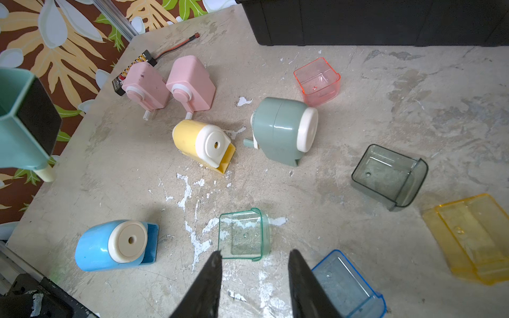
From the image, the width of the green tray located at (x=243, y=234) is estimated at 77 mm.
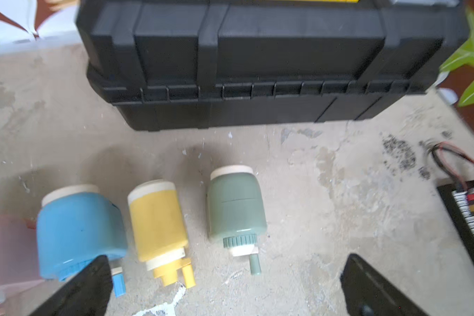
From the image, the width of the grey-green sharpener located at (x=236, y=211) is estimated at 58 mm.
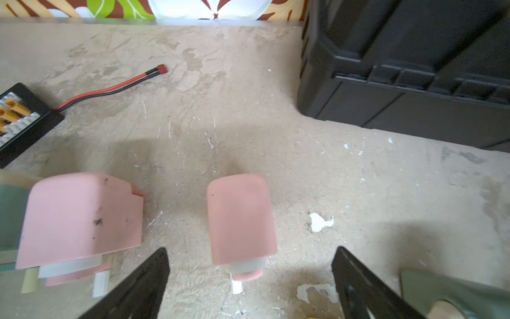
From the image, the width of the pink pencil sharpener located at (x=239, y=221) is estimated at 52 mm.
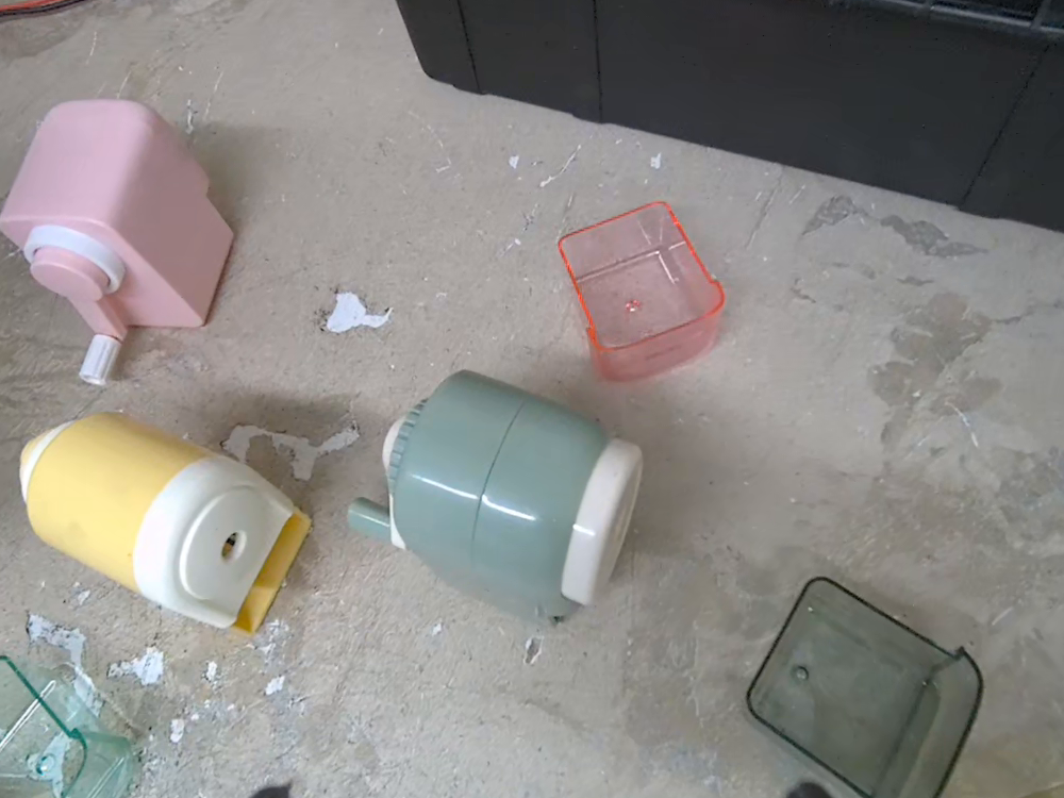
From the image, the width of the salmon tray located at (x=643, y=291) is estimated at 59 mm.
